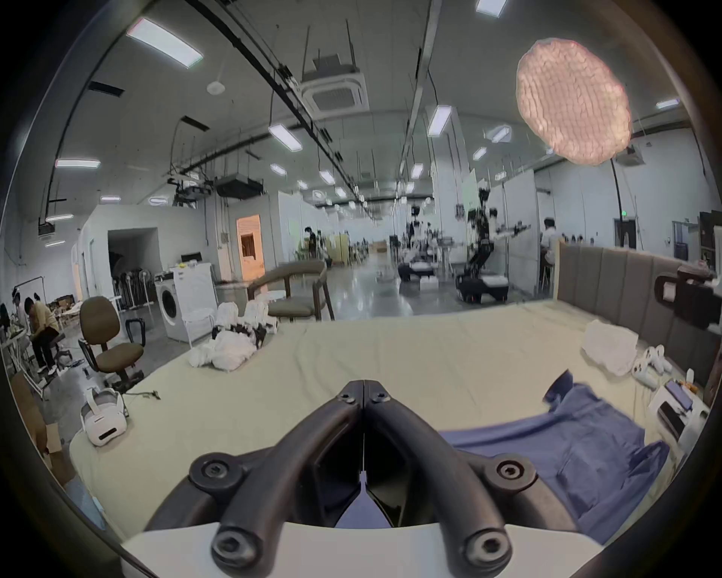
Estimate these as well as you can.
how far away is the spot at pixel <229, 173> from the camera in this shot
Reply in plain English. Its depth is about 18.6 feet.
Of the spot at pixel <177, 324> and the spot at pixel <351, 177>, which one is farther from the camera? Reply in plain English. It's the spot at pixel <351, 177>.
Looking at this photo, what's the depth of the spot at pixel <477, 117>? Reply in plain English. Close to 15.0 feet.
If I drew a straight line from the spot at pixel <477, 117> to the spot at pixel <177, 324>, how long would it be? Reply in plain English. Around 28.3 feet.
